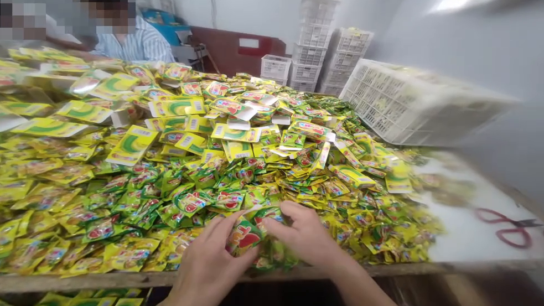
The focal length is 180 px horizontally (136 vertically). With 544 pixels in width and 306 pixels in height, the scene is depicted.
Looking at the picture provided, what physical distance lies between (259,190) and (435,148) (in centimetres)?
87.8

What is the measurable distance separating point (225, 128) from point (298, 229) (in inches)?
13.81

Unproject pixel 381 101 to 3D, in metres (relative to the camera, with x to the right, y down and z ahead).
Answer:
(0.493, -0.311, 0.706)

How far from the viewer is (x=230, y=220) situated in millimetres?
293

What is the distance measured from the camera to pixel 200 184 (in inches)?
16.89

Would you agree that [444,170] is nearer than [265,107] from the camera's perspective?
No

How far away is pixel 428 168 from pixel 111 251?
96.4 cm

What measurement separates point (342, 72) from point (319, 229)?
2976mm

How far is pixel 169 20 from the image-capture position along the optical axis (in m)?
2.249

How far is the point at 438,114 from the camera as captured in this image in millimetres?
554

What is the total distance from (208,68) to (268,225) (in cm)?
389.7

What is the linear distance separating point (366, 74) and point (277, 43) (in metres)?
2.876

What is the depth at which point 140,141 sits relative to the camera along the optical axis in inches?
18.40

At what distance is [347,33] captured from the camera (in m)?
1.875

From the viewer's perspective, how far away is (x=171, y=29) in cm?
229.0

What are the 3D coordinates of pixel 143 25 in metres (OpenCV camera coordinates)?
(-0.716, -0.960, 0.952)

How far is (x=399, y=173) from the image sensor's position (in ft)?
1.564

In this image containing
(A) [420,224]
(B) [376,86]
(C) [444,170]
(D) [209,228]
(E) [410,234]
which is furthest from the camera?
(B) [376,86]

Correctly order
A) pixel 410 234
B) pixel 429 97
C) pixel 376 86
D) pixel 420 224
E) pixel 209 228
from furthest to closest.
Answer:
pixel 376 86
pixel 429 97
pixel 420 224
pixel 410 234
pixel 209 228

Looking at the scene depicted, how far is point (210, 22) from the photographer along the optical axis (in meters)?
2.531

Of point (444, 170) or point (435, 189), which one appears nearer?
point (435, 189)

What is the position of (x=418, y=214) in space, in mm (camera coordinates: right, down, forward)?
(399, 221, 465)
